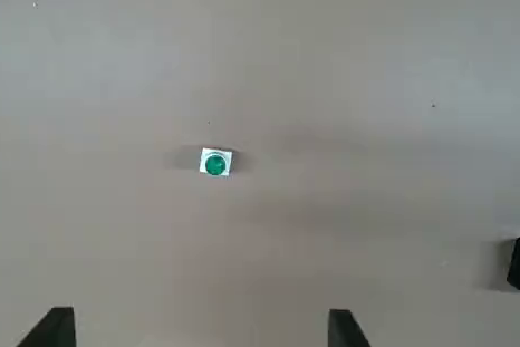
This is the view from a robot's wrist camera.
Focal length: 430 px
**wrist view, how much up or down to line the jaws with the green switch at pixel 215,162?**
Up by 2.1 centimeters

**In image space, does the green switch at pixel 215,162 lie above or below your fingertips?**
Above

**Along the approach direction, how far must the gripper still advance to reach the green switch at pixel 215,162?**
About 36.4 centimeters

